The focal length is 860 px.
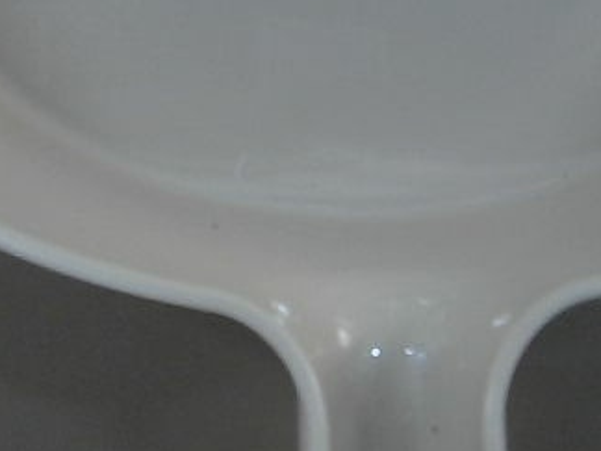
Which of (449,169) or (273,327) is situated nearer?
(273,327)

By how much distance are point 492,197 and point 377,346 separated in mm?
55

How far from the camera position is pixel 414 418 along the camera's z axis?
0.141 m

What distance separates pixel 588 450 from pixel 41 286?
13.3 cm

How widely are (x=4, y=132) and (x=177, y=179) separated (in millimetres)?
35

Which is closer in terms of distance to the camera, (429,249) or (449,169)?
(429,249)

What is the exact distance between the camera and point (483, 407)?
0.449 ft

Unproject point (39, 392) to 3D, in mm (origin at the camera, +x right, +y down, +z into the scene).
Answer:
(-58, 38, 195)

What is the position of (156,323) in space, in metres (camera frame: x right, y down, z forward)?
(-0.032, 0.022, 0.192)

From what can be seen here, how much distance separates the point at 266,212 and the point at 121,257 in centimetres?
4.6

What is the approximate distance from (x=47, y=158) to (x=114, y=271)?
0.050 meters

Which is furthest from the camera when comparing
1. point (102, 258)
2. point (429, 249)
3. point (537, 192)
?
point (537, 192)

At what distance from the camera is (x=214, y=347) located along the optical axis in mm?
194

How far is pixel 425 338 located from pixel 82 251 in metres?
0.058

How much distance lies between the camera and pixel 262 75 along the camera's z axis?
187 millimetres

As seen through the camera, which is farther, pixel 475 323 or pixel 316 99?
pixel 316 99

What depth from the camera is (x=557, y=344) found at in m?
0.200

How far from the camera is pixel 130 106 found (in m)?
0.186

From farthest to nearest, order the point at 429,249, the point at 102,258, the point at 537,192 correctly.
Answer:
the point at 537,192 > the point at 429,249 > the point at 102,258

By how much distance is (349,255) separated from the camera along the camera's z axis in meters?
0.161

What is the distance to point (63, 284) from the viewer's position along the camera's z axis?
0.190 metres

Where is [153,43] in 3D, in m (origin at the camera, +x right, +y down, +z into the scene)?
(-0.031, -0.038, 0.187)

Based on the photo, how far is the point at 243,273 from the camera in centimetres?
15.0
